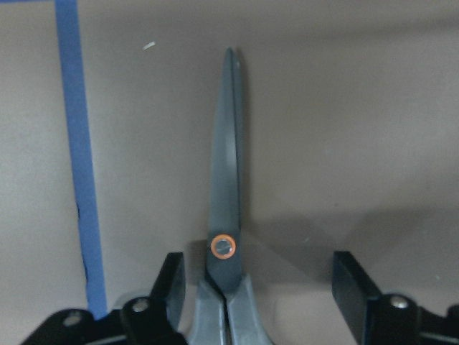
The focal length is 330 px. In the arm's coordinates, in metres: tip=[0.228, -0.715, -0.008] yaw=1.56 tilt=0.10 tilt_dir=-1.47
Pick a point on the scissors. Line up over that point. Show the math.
Scissors: pixel (228, 164)
Where the gripper would land: (257, 292)
Gap right in the image ≈ -0.013 m
Gap up in the image ≈ 0.063 m
Image right, in the arm's axes = (cos(yaw), sin(yaw)) = (cos(1.56), sin(1.56)) = (0.011, 1.000)
Image up, in the arm's axes = (-sin(yaw), cos(yaw)) = (-1.000, 0.011)
Move = gap right × image right + gap up × image up = -0.013 × (0.011, 1.000) + 0.063 × (-1.000, 0.011) = (-0.063, -0.012) m
Goal = tip + move = (0.228, -0.715) + (-0.063, -0.012) = (0.165, -0.727) m
Length of the move = √((-0.063)² + (-0.012)²) = 0.064 m
Lined up already (within 0.02 m)? 0.064 ≥ 0.02, so no
